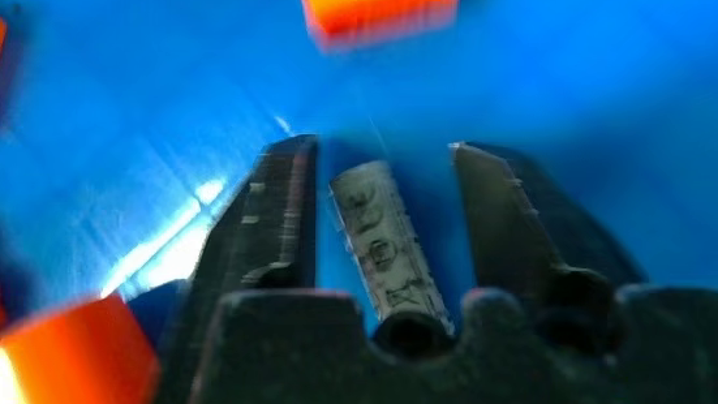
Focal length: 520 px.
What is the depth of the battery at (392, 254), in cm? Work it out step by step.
True span ≈ 1.4 cm
Edges: (360, 268), (419, 244)
Span in pixels = √((419 − 360)² + (268 − 244)²) = 64 px
Depth = focal length × true span ÷ span in pixels = 520 × 1.4 ÷ 64 = 11.4 cm
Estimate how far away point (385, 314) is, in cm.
10.4
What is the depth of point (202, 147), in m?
0.123
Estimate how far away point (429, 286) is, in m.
0.106
